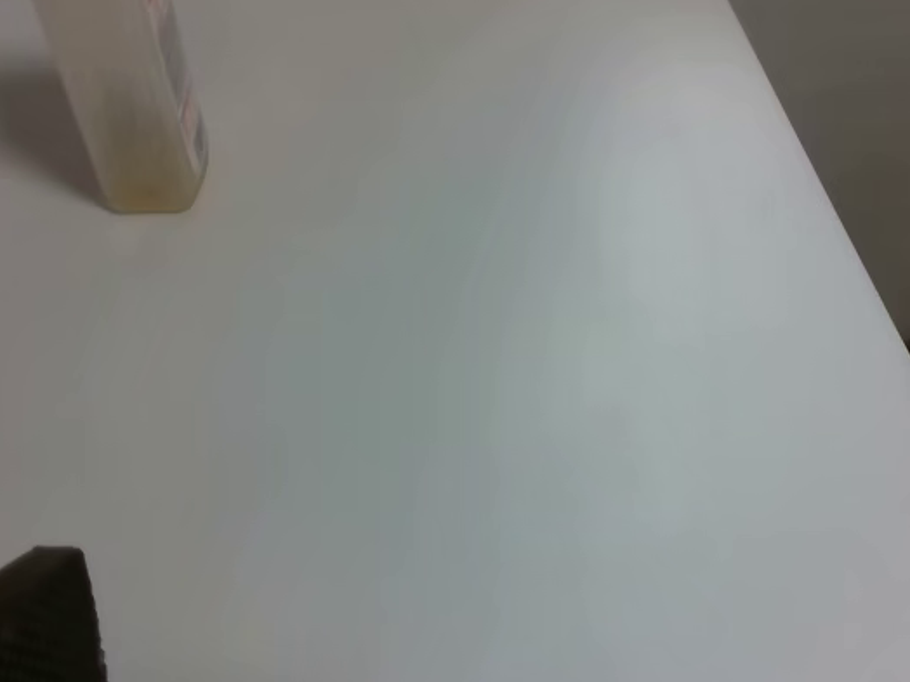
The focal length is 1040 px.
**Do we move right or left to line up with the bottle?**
left

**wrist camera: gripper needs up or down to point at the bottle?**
up

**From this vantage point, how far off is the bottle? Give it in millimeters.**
423 millimetres

